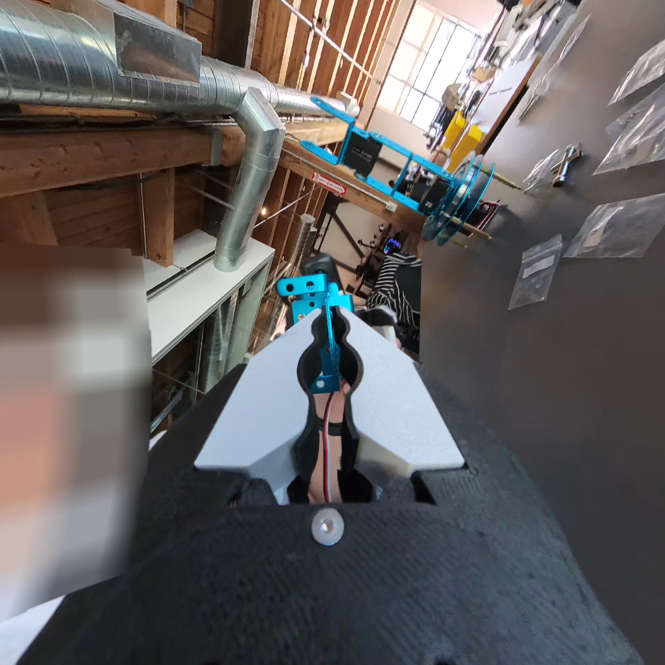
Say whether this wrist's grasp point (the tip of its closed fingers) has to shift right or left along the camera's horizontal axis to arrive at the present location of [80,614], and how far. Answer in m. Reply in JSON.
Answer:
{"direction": "left", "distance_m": 0.038}

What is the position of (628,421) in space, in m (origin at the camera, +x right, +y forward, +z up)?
(0.140, 0.132, -0.042)

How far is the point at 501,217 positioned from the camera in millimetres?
374

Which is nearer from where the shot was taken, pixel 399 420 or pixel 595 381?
pixel 399 420

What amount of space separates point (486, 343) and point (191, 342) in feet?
14.939

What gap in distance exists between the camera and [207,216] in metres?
3.963

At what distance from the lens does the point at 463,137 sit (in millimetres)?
2116

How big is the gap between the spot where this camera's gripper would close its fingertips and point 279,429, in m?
0.090

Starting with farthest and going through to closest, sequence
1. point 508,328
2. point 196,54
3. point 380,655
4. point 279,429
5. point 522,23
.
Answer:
point 522,23, point 196,54, point 508,328, point 279,429, point 380,655

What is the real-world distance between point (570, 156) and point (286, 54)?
4806 mm

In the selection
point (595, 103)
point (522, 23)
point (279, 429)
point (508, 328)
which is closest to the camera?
point (279, 429)

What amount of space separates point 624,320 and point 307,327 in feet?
0.587

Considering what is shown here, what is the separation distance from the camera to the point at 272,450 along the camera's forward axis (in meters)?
0.067

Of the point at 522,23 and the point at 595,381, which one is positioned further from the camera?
the point at 522,23

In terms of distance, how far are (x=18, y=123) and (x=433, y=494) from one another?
236.6 cm

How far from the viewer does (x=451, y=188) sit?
0.372 m

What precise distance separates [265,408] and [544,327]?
0.223 m

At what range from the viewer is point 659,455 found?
116 millimetres

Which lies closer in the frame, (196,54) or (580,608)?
(580,608)

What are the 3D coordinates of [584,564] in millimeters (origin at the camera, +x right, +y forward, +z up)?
(111, 122, -102)

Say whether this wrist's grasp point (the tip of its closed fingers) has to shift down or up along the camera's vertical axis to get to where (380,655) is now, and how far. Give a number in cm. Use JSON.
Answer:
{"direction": "down", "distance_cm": 5.6}

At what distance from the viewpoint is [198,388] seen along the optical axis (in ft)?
15.810

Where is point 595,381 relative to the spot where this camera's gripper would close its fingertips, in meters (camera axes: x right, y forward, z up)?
(0.148, 0.002, -0.041)

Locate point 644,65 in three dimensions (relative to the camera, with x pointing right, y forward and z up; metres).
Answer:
(0.265, 0.237, 0.227)

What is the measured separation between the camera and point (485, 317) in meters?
0.295

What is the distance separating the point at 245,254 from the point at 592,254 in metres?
3.980

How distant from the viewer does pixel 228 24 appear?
8.829ft
